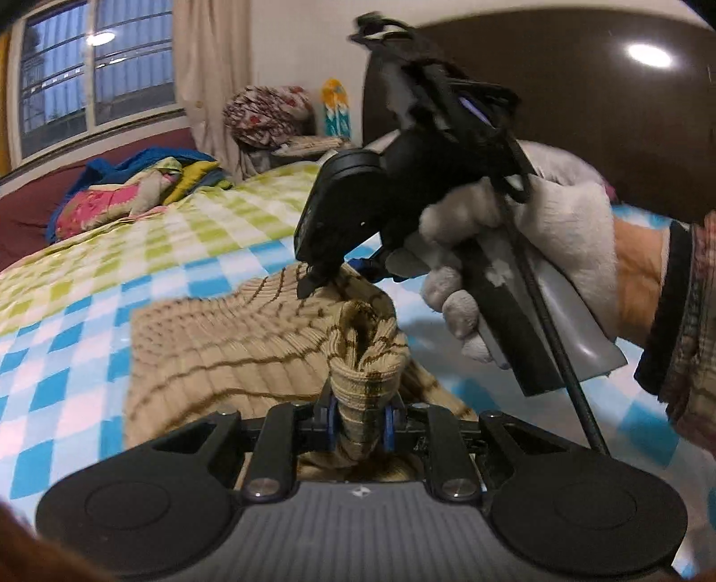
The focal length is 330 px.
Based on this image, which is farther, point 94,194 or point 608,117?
point 94,194

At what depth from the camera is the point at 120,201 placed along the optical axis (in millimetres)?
1192

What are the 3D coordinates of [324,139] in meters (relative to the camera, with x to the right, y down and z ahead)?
(-0.177, -0.818, 1.427)

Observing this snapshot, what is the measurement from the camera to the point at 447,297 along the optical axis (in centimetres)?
16.2

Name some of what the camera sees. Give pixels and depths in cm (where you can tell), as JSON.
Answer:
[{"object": "dark headboard", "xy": [581, 90], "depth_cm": 57.8}, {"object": "window", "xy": [90, 75]}, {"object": "checked bedspread", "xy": [90, 278], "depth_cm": 45.8}]

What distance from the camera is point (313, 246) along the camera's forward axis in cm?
20.0

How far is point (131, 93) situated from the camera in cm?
143.6

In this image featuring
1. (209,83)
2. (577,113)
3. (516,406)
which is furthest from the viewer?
(209,83)

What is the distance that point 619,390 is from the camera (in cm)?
21.5

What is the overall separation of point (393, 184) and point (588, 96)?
860mm

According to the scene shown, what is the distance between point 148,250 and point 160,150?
137.5cm

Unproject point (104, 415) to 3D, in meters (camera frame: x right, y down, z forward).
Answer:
(-0.214, 0.086, 0.207)

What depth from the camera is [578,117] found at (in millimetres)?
619

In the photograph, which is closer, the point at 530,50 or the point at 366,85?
the point at 530,50

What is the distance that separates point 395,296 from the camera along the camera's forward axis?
351 millimetres

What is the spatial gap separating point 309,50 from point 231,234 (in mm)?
1764

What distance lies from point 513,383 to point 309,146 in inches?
57.24

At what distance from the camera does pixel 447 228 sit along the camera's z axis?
153 millimetres
